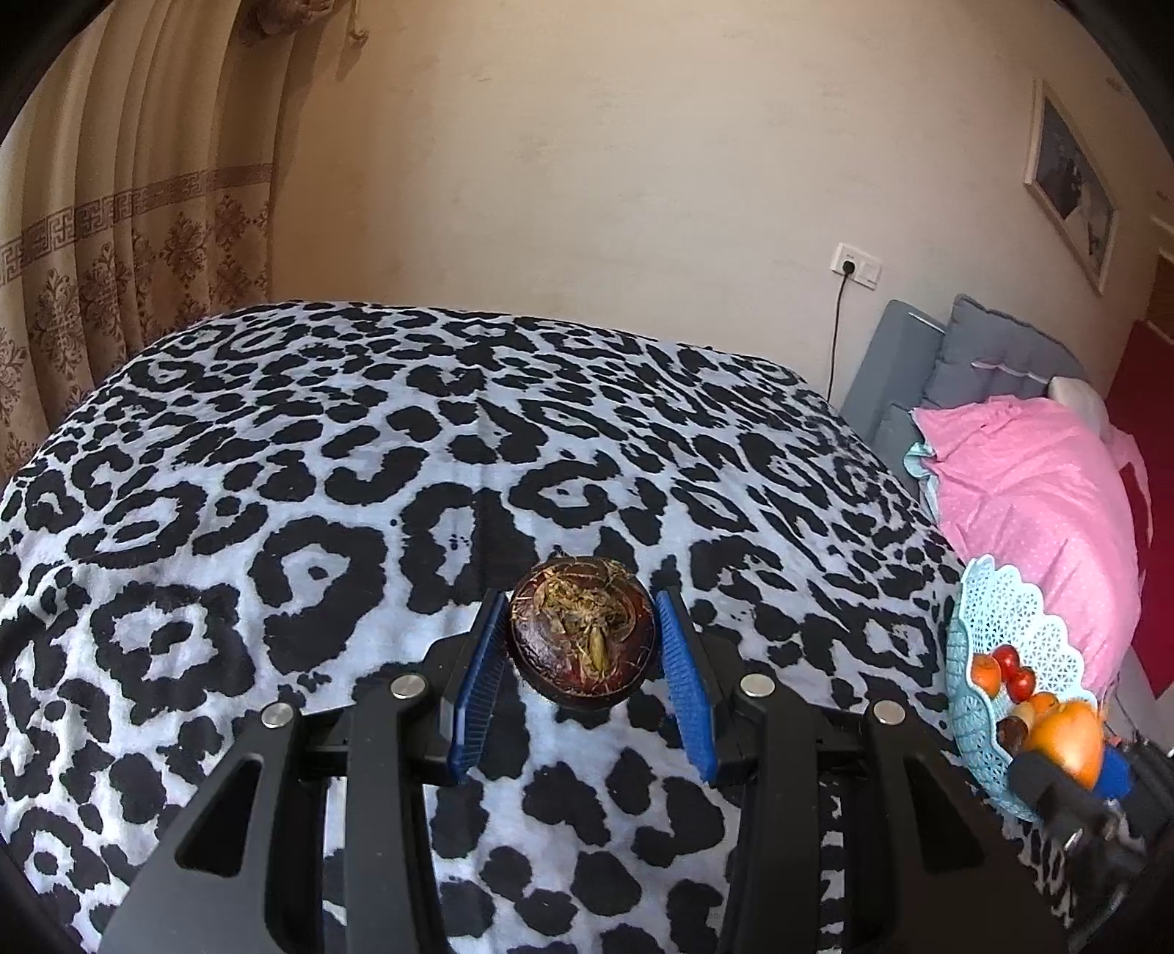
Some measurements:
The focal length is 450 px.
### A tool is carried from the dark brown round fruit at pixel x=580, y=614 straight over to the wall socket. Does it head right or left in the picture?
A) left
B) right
B) right

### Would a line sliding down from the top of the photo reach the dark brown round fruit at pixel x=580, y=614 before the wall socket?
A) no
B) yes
A) no

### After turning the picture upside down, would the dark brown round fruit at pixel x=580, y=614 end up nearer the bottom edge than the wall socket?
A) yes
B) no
B) no

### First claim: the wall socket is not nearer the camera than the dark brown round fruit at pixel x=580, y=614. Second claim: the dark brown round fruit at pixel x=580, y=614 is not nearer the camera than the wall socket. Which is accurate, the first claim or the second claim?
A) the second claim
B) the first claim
B) the first claim

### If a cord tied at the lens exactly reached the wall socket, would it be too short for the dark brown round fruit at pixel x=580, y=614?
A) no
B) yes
A) no

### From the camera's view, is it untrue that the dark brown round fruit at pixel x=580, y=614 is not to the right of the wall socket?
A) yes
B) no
B) no

